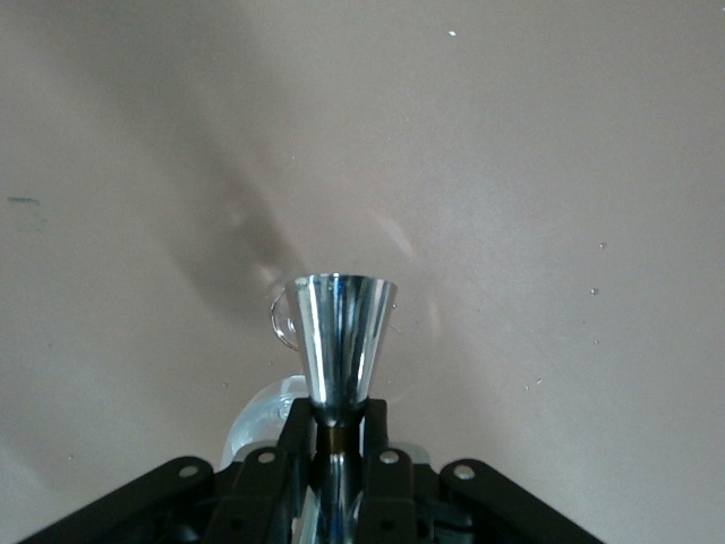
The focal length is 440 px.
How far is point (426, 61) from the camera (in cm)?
27.5
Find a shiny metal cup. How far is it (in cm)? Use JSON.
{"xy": [341, 312], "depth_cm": 13.7}
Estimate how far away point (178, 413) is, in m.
0.39
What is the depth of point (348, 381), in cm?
14.0
